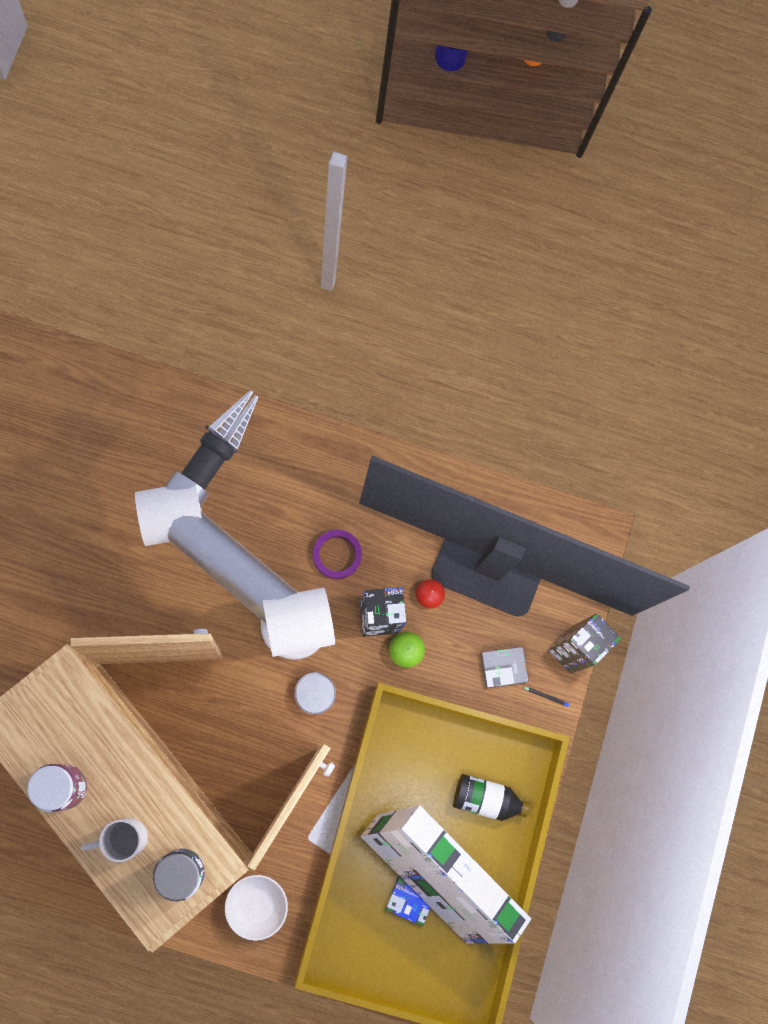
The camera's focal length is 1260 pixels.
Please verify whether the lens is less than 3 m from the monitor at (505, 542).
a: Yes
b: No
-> a
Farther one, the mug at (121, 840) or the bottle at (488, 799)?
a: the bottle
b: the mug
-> a
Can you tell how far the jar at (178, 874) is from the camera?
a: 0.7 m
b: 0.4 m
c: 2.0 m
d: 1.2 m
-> c
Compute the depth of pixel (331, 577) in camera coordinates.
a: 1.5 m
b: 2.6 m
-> b
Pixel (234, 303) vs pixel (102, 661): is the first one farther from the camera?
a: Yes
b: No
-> a
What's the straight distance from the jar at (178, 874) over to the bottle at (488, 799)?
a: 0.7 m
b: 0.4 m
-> a
